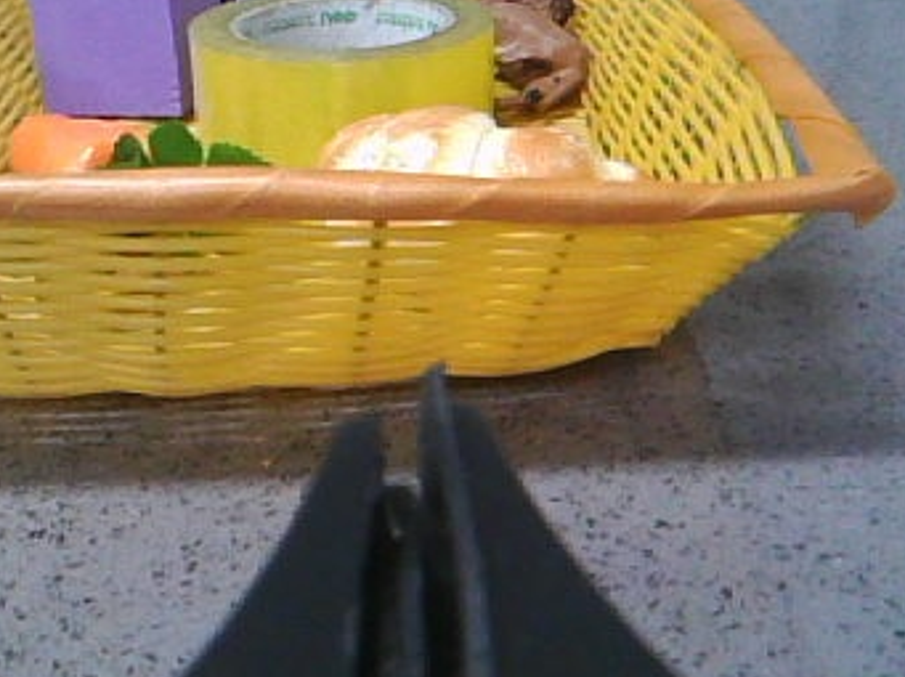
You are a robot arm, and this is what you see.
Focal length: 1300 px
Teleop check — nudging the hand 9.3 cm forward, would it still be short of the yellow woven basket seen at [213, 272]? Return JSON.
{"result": true}
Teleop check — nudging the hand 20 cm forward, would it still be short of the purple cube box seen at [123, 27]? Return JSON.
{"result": true}
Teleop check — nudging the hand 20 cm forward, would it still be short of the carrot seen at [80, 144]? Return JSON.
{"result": true}
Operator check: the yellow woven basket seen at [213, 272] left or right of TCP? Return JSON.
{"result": "left"}
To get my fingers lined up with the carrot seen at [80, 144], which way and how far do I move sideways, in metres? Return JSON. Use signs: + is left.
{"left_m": 0.093}
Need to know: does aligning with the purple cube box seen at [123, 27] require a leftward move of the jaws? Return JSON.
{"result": true}
